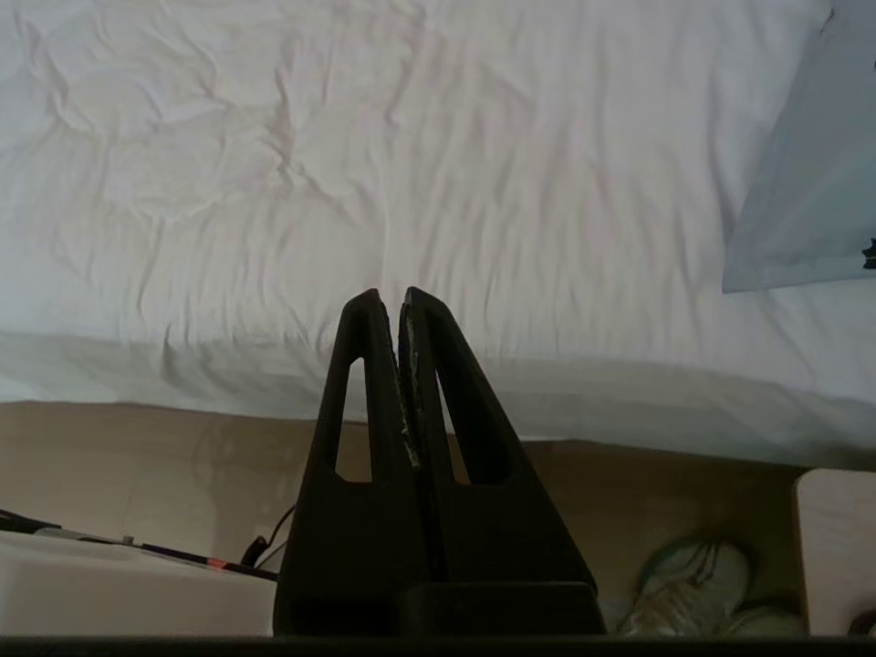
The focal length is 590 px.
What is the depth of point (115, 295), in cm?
72.3
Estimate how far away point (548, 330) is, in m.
0.50
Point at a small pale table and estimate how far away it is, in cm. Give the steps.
Position in the image: (863, 548)
Edges: (866, 473), (866, 610)
Apparent span = 610 - 473 = 137 px
Actual span: about 9.5 cm
Distance = focal length * actual span / apparent span = 590 * 9.5 / 137 = 40.9 cm
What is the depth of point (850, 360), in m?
0.41
